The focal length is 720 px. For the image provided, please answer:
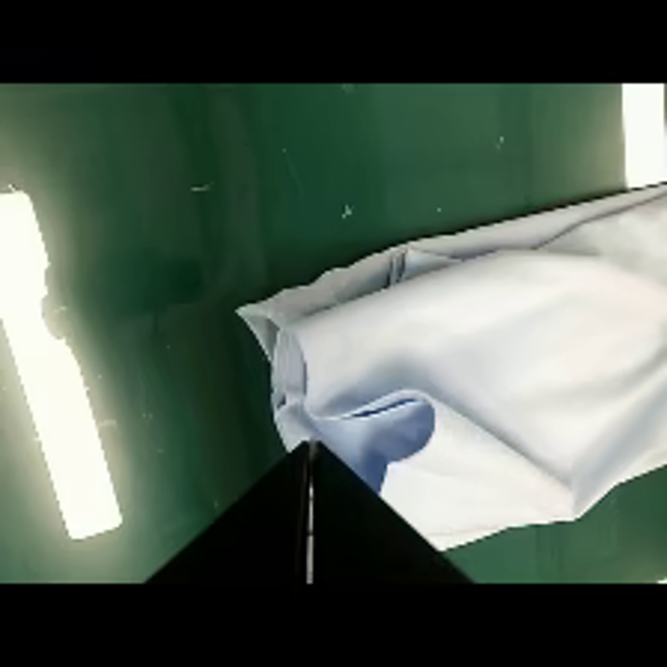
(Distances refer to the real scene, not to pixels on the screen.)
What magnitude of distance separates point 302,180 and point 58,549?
24.0 cm

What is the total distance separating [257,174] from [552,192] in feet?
0.574

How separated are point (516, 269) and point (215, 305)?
16.3 cm

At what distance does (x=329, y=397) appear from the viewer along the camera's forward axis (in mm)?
371

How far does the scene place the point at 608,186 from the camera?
427 mm

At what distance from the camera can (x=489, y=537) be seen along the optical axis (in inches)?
17.86

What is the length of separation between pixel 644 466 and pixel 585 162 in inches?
7.53

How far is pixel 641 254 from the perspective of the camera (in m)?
0.414

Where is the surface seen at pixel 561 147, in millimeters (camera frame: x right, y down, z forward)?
(145, -115, 415)

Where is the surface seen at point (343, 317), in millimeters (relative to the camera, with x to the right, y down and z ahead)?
(17, -14, 368)

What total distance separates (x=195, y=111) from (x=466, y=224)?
0.163 m

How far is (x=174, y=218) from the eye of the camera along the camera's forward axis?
0.369m

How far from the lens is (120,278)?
1.209 feet

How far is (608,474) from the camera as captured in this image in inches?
16.84

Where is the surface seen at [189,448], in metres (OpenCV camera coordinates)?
(-0.067, 0.057, 0.396)

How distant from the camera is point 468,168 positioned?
1.324ft

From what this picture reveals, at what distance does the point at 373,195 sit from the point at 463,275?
2.61 inches

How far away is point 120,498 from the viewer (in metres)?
0.393
